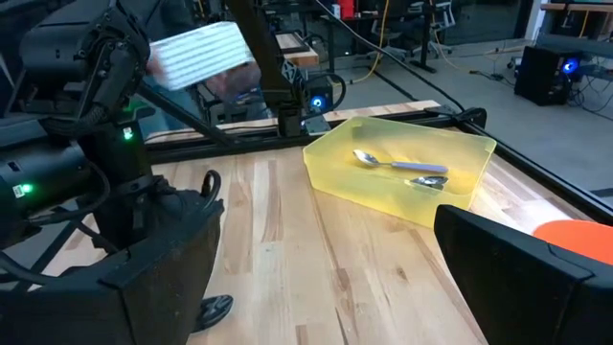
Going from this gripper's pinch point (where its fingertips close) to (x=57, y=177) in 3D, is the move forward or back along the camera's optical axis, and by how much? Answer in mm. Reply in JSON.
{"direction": "forward", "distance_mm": 97}

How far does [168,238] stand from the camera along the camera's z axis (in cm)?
8.1

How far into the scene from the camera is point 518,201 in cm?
45.2

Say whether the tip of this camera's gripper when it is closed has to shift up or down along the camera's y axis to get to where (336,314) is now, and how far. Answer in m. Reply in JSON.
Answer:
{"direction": "down", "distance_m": 0.127}

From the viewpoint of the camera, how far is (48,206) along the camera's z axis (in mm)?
205

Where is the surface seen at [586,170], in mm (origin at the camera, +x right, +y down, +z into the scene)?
(1814, -12, 2004)

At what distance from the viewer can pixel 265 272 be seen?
1.230 ft

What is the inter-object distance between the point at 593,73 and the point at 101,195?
12.851 ft

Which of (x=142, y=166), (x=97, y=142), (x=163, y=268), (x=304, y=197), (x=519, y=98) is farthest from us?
(x=519, y=98)

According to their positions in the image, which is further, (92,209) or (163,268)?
(92,209)

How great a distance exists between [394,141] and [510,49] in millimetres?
5468

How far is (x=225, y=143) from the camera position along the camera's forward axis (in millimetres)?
655

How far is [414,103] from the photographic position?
0.847m

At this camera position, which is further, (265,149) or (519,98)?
(519,98)

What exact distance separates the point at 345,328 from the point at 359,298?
1.51 inches

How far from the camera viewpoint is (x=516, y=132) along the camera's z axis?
2550mm

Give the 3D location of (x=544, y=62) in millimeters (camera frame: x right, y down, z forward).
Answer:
(2234, -1021, 2903)

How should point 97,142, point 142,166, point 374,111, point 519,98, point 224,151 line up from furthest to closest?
point 519,98 → point 374,111 → point 224,151 → point 142,166 → point 97,142

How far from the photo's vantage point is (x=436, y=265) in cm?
36.3

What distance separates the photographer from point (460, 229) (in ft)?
0.307

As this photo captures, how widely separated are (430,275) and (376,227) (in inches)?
3.86

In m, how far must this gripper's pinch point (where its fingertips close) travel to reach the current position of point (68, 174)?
0.202

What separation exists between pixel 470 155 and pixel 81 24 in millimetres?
511

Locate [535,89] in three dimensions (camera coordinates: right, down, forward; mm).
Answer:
(2247, -803, 3030)

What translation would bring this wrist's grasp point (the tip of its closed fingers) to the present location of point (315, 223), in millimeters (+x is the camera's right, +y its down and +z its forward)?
(3, 55, 337)

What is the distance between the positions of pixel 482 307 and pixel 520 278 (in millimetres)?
19
